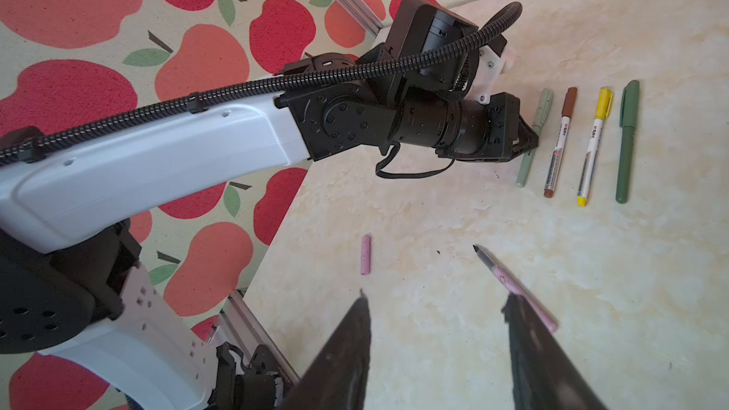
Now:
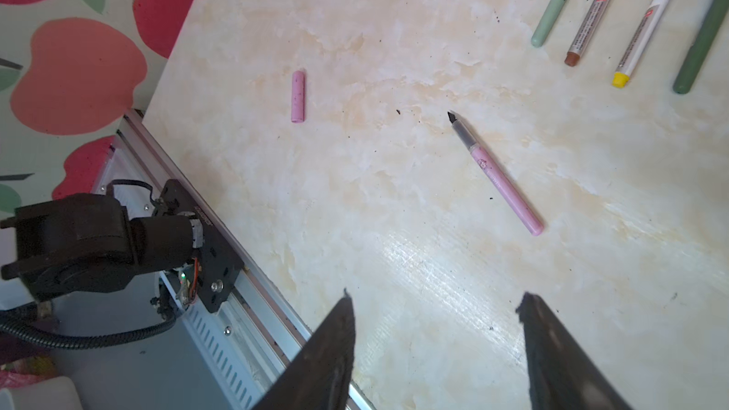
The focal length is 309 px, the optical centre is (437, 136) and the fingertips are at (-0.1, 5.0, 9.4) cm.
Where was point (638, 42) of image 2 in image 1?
[586, 175]
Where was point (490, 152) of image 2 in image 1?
[507, 270]
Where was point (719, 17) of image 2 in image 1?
[629, 151]
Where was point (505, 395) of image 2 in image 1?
out of view
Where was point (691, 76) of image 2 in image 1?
[624, 190]
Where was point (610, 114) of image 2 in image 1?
[583, 226]
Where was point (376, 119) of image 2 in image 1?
[423, 261]
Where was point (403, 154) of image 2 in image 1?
[444, 285]
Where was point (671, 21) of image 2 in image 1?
[603, 159]
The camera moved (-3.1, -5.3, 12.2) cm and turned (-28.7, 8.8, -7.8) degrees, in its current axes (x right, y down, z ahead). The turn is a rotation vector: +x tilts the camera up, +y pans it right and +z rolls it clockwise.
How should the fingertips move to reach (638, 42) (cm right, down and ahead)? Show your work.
Same point in image 1: (586, 175)
Lens distortion: small
Corrected for the turn = (586, 175) rotated by (28.7, -8.8, 7.8) degrees = (540, 34)
Disparity in x = 540 - 638 = -98 px
Pixels from centre = 540 - 437 = 103 px
Depth = (focal length * move right - pixels from centre * move ahead) / disparity = (309 * (-3.1) - 103 * 12.2) / (-98) = (-957.9 - 1256.6) / (-98) = -2214.5 / (-98) = 22.6 cm
Right of the camera ≈ 14.7 cm
Down from the camera ≈ -6.4 cm
Offset = (right, down, depth) - fingertips = (14.7, -6.4, 22.6) - (-0.1, 5.0, 9.4) = (14.8, -11.4, 13.2) cm
Between the fingers? no
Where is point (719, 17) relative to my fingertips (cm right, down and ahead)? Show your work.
Same point in image 1: (629, 151)
Lens distortion: small
Corrected for the turn = (629, 151) rotated by (28.7, -8.8, 7.8) degrees = (588, 16)
Disparity in x = 588 - 719 = -131 px
Pixels from centre = 588 - 437 = 151 px
Depth = (focal length * move right - pixels from centre * move ahead) / disparity = (309 * (-3.1) - 151 * 12.2) / (-131) = (-957.9 - 1842.2) / (-131) = -2800.1 / (-131) = 21.4 cm
Right of the camera ≈ 19.6 cm
Down from the camera ≈ -7.7 cm
Offset = (right, down, depth) - fingertips = (19.6, -7.7, 21.4) - (-0.1, 5.0, 9.4) = (19.7, -12.7, 12.0) cm
Between the fingers? no
